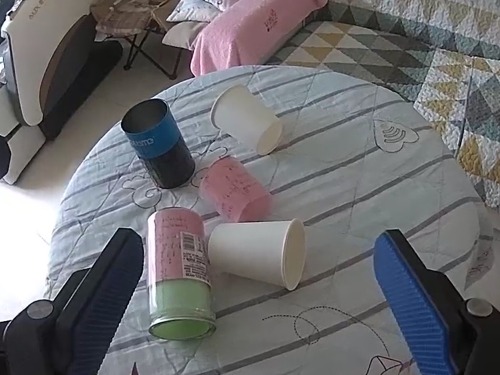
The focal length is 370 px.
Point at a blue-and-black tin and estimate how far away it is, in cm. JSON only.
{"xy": [159, 142], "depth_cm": 43.0}
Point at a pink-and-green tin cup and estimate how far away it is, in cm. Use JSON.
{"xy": [179, 278], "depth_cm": 32.8}
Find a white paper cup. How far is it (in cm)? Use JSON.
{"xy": [257, 254], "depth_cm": 34.3}
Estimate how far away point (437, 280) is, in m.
0.086
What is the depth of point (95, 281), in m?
0.086
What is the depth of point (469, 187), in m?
0.422
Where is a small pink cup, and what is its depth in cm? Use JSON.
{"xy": [234, 187], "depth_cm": 40.3}
